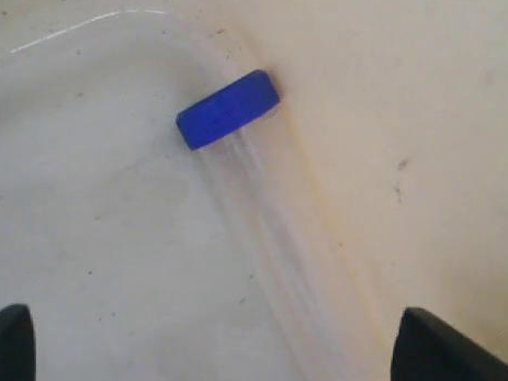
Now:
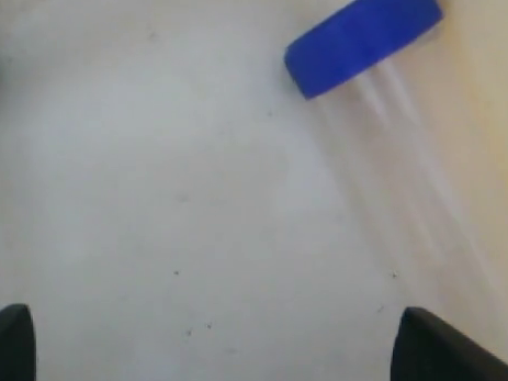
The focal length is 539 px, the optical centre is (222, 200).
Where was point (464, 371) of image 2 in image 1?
on the gripper
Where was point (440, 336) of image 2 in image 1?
on the gripper
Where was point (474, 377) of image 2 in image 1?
on the gripper
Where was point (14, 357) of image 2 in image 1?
on the gripper
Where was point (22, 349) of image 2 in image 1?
on the gripper
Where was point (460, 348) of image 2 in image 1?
on the gripper
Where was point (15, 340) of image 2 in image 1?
on the gripper
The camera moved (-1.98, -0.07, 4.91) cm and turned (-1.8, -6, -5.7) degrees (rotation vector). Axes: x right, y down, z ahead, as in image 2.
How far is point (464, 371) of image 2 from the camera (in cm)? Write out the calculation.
In image 1: it moves with the camera, so can't triangulate
Depth ≈ 9.2 cm
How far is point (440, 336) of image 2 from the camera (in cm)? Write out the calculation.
In image 1: it moves with the camera, so can't triangulate
Depth ≈ 10.3 cm
